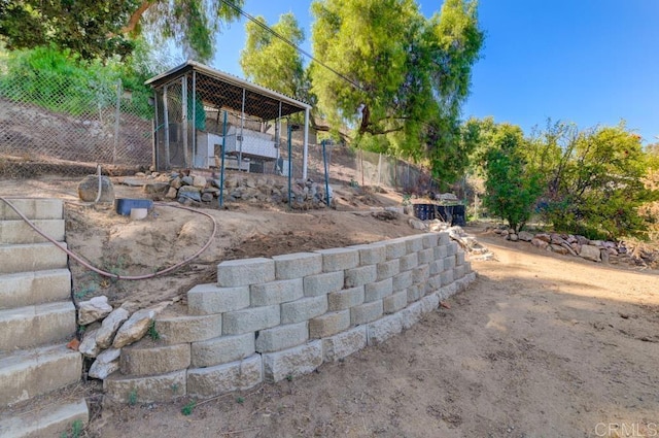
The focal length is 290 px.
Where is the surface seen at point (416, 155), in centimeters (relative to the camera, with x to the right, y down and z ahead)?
(419, -307, 1408)

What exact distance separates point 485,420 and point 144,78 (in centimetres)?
1290

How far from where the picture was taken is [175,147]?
693 centimetres

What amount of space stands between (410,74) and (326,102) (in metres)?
3.85

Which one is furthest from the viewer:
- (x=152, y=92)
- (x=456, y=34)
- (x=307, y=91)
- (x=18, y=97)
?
(x=307, y=91)

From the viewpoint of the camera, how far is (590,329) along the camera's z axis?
10.5 ft

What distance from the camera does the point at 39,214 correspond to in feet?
8.07

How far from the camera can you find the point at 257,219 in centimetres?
395

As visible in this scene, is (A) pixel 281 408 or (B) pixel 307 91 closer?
(A) pixel 281 408

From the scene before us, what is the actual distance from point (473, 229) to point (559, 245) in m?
2.66

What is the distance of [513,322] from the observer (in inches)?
131

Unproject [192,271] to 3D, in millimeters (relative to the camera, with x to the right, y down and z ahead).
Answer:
(-1213, 463, 2582)

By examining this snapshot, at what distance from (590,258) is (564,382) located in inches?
278

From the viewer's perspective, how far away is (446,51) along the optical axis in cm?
1302

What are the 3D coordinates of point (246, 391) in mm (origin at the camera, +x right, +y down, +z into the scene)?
(-557, 1156, 1967)

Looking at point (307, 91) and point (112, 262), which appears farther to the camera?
point (307, 91)

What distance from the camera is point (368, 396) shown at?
80.7 inches

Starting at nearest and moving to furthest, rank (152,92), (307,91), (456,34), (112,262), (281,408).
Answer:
(281,408) < (112,262) < (152,92) < (456,34) < (307,91)

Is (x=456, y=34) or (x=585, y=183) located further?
(x=456, y=34)

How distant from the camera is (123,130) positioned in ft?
23.6

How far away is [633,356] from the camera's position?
2.67 meters

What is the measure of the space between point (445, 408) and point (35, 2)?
687cm

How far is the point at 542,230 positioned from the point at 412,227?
542 cm
